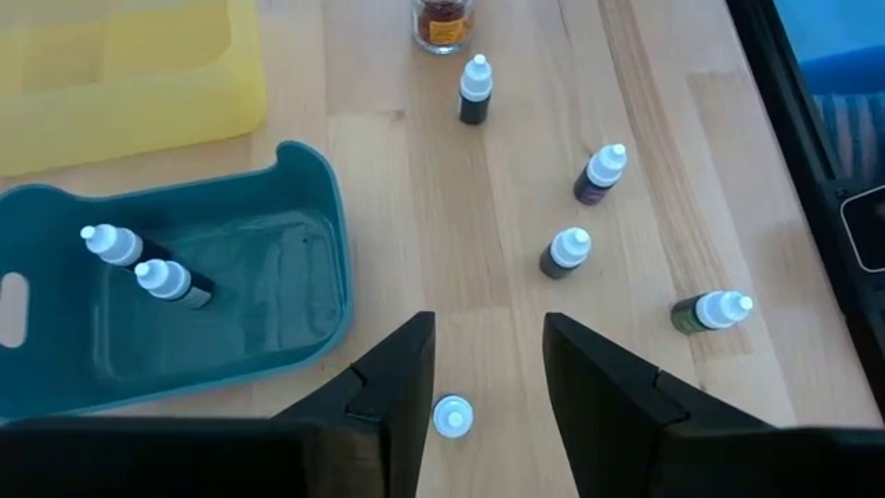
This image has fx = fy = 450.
Q1. How far ahead of the fingertips, along the gripper's axis, is the yellow tray at (118, 62) (meters)?
A1. About 0.211 m.

Q2. How far must the end effector move forward until its tips are level with the teal tray at (118, 347) (meters)?
A2. It's 0.103 m.

Q3. What left-right shift would put the TCP in line with the yellow tray at (118, 62) (meters)?
A3. It's 0.221 m to the left.

Q4. If I want the fingers aimed exactly at the teal tray at (118, 347), how do I shift them without going forward (meters)?
A4. Go 0.182 m to the left and 0.070 m down.

